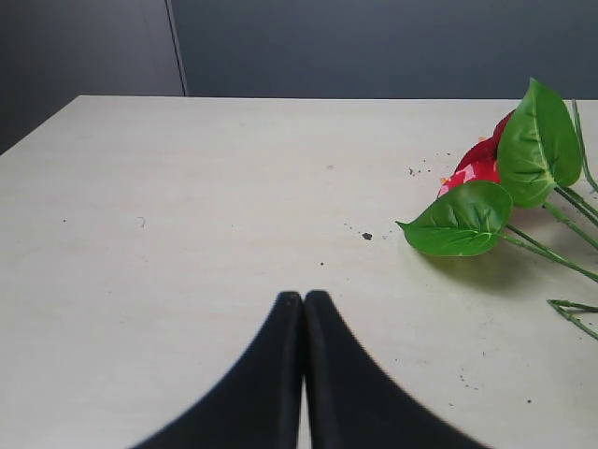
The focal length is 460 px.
Judging by depth only, is point (205, 161) nearer to the viewer than the flower @ (476, 168)? No.
closest to cam between point (263, 425) and point (269, 46)? That would be point (263, 425).
What distance separates the flower @ (476, 168) from point (412, 372)? It comes to 177 millimetres.
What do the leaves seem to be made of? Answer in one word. Fabric
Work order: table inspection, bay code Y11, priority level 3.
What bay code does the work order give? Bay code Y11
whats closer to the camera point (481, 154) or point (412, 372) Point (412, 372) is in front.
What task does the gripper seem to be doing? It seems to be reaching over the table, perhaps to pick up the artificial-looking flower, though it isn't holding anything yet.
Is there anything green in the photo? Yes, there are green leaves and stems on the right side.
